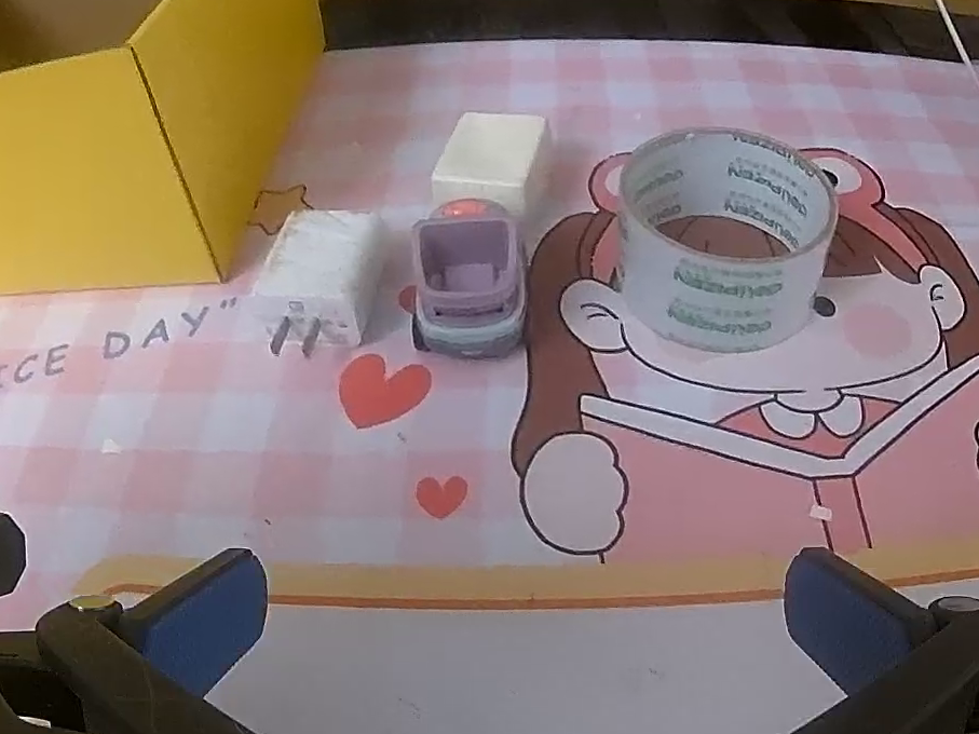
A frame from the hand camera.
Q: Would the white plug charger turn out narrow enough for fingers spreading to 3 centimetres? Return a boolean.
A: False
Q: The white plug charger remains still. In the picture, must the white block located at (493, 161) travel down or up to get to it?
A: Down.
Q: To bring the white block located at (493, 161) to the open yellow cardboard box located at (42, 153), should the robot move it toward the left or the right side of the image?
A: Left.
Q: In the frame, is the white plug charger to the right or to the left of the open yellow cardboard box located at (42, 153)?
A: Right.
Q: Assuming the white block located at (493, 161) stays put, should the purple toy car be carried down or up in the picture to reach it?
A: Up.
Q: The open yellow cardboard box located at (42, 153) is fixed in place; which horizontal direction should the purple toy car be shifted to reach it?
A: Left.
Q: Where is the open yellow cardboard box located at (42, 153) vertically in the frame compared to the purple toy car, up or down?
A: Up.
